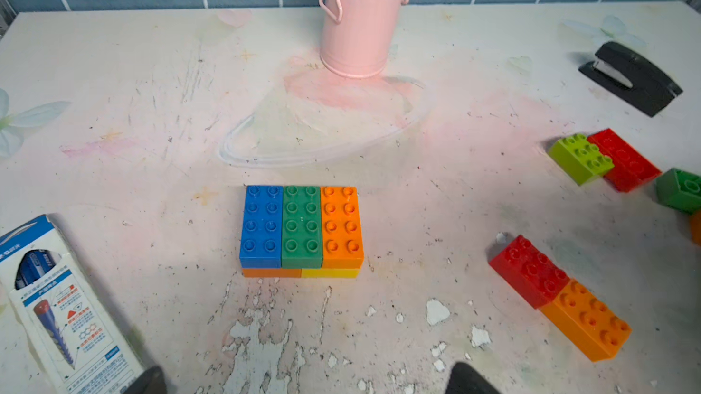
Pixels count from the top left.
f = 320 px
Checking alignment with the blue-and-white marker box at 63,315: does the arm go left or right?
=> Should be left.
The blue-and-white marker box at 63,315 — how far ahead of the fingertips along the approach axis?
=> It's 0.109 m.
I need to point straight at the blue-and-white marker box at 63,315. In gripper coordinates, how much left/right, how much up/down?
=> It's 0.180 m left and 0.099 m down in the gripper's frame.
